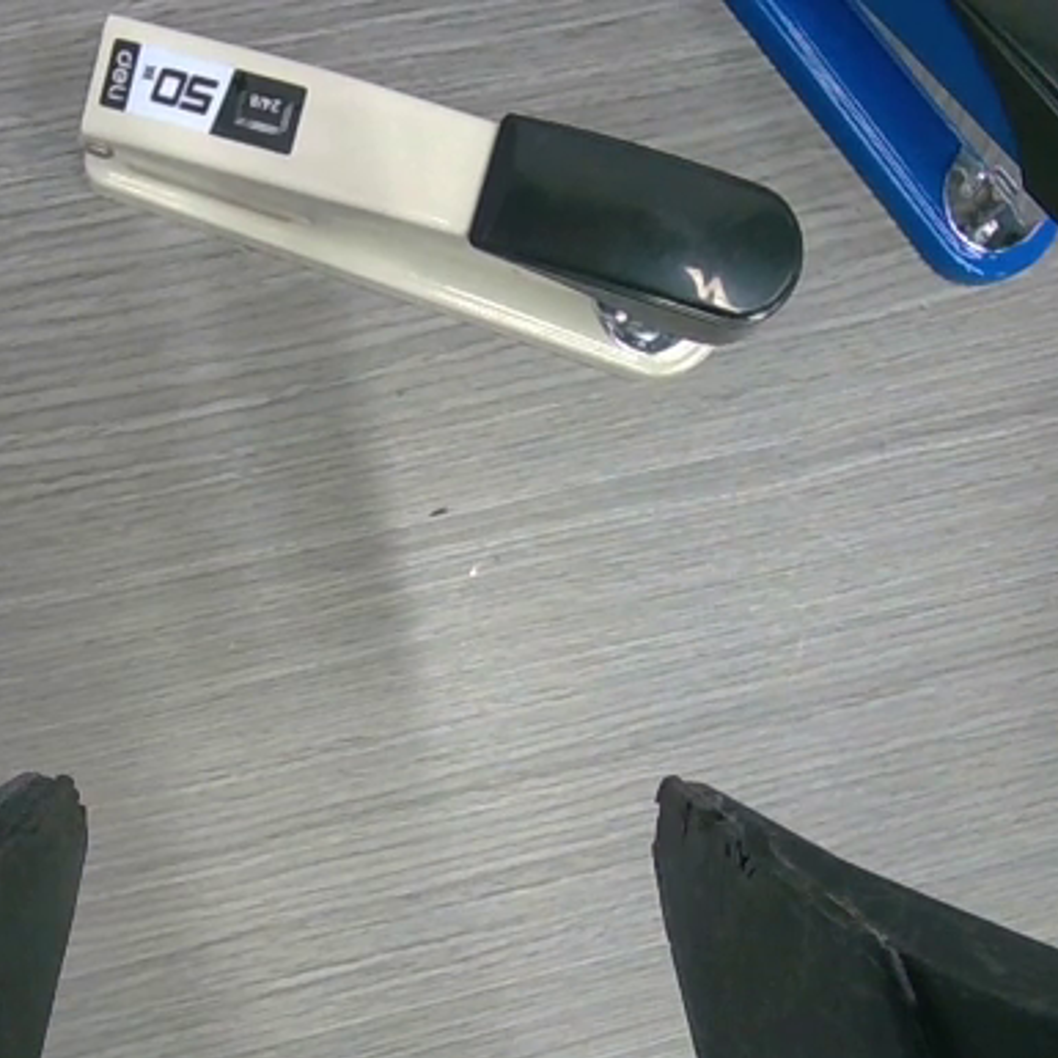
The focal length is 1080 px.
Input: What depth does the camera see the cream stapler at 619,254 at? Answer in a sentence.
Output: The z-distance from the camera to the cream stapler at 619,254 is 20.4 centimetres.
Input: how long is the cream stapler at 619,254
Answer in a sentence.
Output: The span of the cream stapler at 619,254 along its longest direction is 14.0 centimetres.
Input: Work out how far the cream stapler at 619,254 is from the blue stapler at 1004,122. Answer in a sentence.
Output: The Euclidean distance from the cream stapler at 619,254 to the blue stapler at 1004,122 measures 8.9 centimetres.
